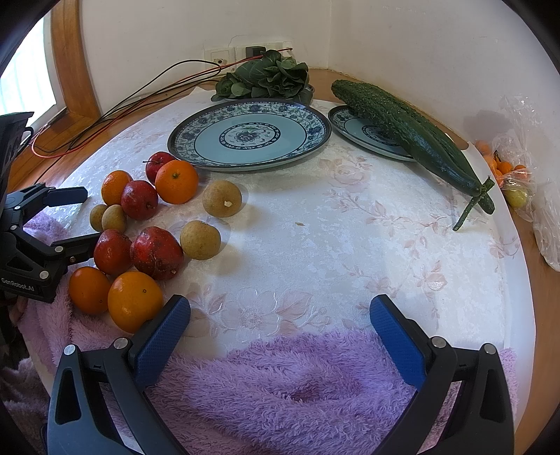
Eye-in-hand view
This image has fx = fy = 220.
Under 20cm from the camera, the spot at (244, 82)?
nope
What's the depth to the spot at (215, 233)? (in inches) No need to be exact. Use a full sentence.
The camera sees the spot at (215, 233) at a depth of 5in.
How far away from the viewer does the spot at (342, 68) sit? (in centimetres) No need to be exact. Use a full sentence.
The spot at (342, 68) lies at roughly 53cm from the camera.
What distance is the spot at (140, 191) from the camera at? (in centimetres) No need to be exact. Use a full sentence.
In camera coordinates, the spot at (140, 191) has a depth of 13cm.
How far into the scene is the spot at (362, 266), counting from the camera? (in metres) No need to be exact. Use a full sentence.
In camera coordinates, the spot at (362, 266) has a depth of 0.13m.
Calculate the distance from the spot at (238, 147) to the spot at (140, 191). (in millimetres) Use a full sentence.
The spot at (238, 147) and the spot at (140, 191) are 108mm apart.
